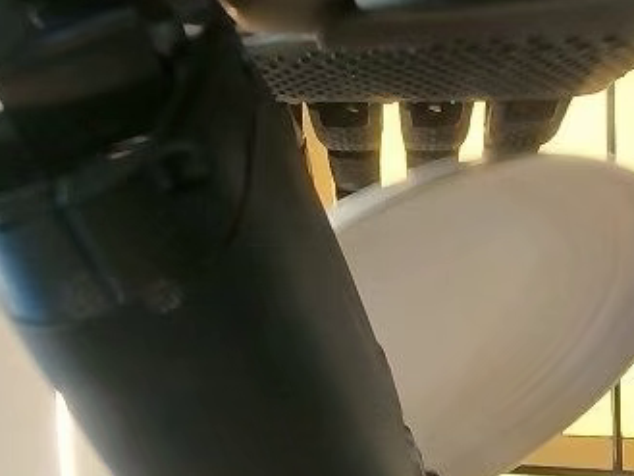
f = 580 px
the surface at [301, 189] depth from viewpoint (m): 0.064
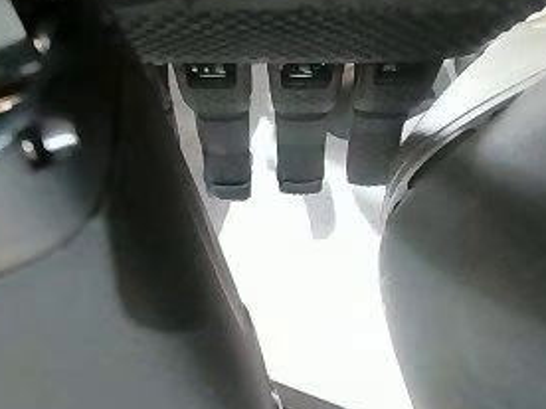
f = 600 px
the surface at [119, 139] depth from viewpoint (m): 0.048
